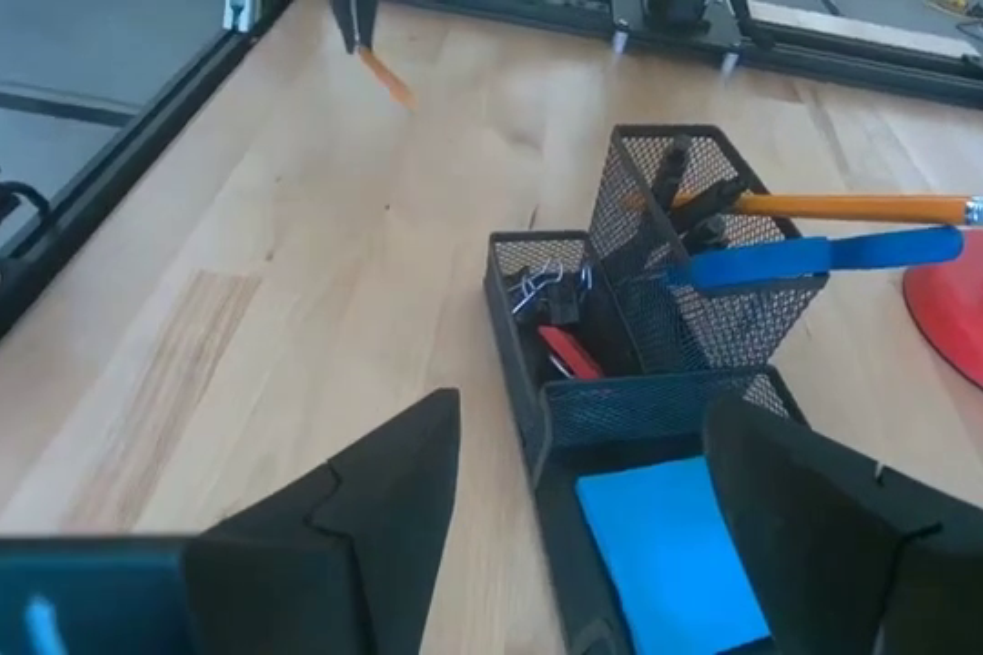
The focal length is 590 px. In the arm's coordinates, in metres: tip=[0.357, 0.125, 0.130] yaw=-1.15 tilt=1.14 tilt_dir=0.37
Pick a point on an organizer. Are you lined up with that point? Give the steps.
Organizer: at (630, 326)
Where the gripper would land if lowered vertically: below the picture
Gap right in the picture ≈ 0.044 m
Gap up in the picture ≈ 0.124 m
Picture right, in the arm's axes = (cos(yaw), sin(yaw)) = (cos(-1.15), sin(-1.15)) = (0.408, -0.913)
Picture up, in the arm's axes = (-sin(yaw), cos(yaw)) = (0.913, 0.408)
Move = gap right · picture right + gap up · picture up = 0.044 · (0.408, -0.913) + 0.124 · (0.913, 0.408) = (0.131, 0.010) m
New position = tip + move = (0.357, 0.125) + (0.131, 0.010) = (0.488, 0.135) m
Distance to move = √(0.131² + 0.010²) = 0.131 m
Lined up (within 0.02 m)? 0.131 ≥ 0.02, so no
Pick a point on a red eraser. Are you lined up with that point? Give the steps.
Red eraser: at (568, 352)
Where the gripper would land if lowered vertically: below the picture
Gap right in the picture ≈ 0.019 m
Gap up in the picture ≈ 0.121 m
Picture right, in the arm's axes = (cos(yaw), sin(yaw)) = (cos(-1.15), sin(-1.15)) = (0.408, -0.913)
Picture up, in the arm's axes = (-sin(yaw), cos(yaw)) = (0.913, 0.408)
Move = gap right · picture right + gap up · picture up = 0.019 · (0.408, -0.913) + 0.121 · (0.913, 0.408) = (0.118, 0.032) m
New position = tip + move = (0.357, 0.125) + (0.118, 0.032) = (0.475, 0.157) m
Distance to move = √(0.118² + 0.032²) = 0.122 m
Lined up (within 0.02 m)? 0.122 ≥ 0.02, so no
